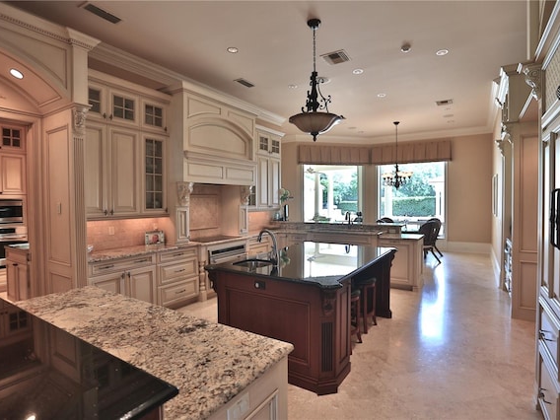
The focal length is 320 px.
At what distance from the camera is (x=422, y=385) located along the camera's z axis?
251 cm

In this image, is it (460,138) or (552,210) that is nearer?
(552,210)

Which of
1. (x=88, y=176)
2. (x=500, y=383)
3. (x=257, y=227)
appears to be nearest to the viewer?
(x=500, y=383)

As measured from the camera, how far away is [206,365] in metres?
1.06

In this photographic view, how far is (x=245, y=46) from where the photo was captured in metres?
3.81

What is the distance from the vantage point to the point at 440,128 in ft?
27.7

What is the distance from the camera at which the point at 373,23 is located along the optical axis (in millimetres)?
3267

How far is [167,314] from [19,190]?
12.6ft

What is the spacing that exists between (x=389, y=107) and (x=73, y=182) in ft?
18.5

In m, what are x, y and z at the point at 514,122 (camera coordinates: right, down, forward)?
(2.96, -1.10, 3.95)

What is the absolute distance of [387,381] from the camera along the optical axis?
101 inches

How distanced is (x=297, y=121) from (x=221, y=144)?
2184 millimetres

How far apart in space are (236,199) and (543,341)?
437cm

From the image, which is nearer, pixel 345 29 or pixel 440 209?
pixel 345 29

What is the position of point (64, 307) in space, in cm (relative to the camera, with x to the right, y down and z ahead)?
(-111, 50, 168)

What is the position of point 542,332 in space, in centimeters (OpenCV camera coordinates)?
(173, 81, 206)

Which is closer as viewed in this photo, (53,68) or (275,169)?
(53,68)

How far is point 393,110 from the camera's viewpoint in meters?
6.64

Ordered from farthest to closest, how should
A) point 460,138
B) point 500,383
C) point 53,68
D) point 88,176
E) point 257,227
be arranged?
point 460,138 > point 257,227 > point 88,176 > point 53,68 > point 500,383

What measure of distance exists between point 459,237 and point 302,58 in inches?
276

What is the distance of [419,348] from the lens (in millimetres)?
3122

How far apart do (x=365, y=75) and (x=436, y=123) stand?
4.14m

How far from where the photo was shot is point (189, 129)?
4451 millimetres
